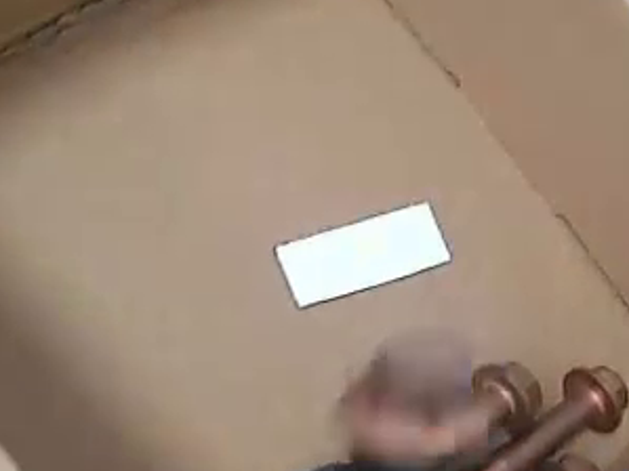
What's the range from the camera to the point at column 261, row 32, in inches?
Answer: Approximately 10.6 inches.
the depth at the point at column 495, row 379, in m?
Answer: Approximately 0.243 metres.
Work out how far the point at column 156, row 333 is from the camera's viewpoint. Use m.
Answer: Approximately 0.230 metres.
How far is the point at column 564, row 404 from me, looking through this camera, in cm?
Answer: Approximately 25.3 centimetres.
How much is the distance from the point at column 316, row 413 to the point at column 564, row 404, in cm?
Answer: Approximately 7.0 centimetres.
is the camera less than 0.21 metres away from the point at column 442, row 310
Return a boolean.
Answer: False
